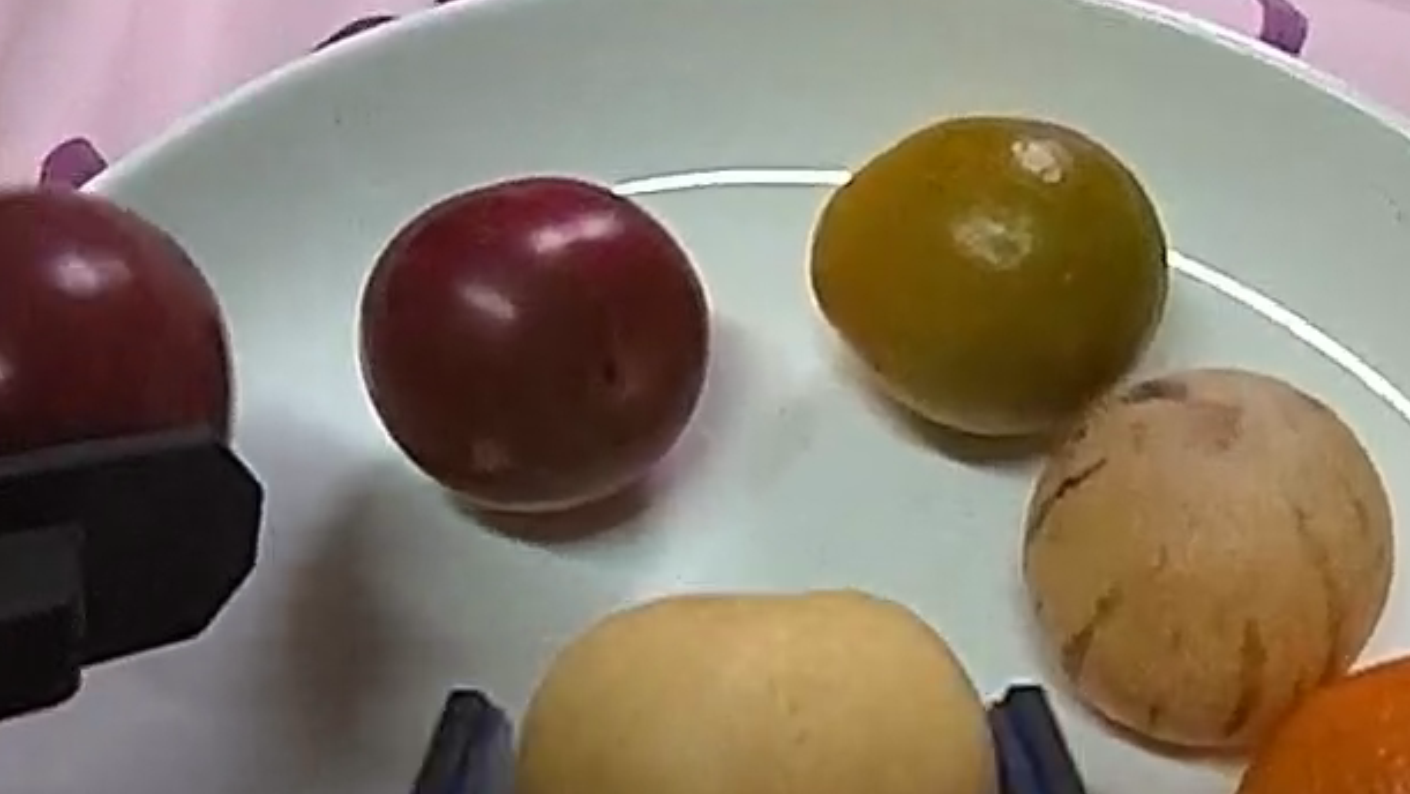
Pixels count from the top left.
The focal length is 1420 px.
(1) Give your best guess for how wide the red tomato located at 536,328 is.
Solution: 4.0 centimeters.
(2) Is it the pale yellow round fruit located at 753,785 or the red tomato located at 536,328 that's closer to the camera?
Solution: The pale yellow round fruit.
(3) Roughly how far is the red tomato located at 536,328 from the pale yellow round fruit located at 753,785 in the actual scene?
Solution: 6.9 centimeters.
